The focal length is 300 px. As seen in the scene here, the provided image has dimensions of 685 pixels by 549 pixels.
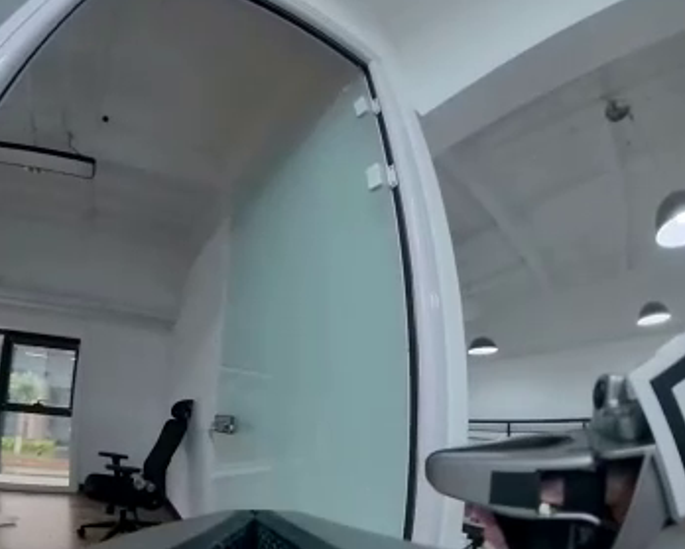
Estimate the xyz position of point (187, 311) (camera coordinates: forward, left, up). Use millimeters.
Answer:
(2706, 1532, -323)

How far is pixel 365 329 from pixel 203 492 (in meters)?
1.836

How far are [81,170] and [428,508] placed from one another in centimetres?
294.2

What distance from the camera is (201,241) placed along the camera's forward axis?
2.934m

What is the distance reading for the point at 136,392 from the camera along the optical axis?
8.722 feet

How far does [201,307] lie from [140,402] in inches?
62.76

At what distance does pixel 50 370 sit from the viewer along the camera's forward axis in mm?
2238

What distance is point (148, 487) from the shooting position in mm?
1488

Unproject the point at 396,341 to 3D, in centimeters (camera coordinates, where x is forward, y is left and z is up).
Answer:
(72.9, -13.4, -15.6)

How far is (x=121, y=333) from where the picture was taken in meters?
2.804

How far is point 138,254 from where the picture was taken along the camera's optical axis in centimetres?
314.8

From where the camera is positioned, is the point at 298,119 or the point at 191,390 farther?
the point at 191,390

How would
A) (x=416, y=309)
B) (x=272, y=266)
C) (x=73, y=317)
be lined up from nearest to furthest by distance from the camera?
(x=416, y=309) < (x=272, y=266) < (x=73, y=317)

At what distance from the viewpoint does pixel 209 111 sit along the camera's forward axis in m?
2.363

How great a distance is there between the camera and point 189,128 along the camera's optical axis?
2.449 meters

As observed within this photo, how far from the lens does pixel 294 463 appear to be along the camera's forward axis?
31.42 inches

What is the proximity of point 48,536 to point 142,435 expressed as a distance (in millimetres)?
1663

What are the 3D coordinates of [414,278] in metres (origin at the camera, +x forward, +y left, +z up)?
(0.794, -0.182, -0.007)

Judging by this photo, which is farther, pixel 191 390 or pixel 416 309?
pixel 191 390

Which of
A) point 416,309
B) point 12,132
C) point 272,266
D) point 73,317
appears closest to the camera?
point 416,309

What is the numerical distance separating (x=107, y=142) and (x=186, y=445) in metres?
2.968

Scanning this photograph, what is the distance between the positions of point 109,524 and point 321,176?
269.0 cm

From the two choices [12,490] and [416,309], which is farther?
[12,490]
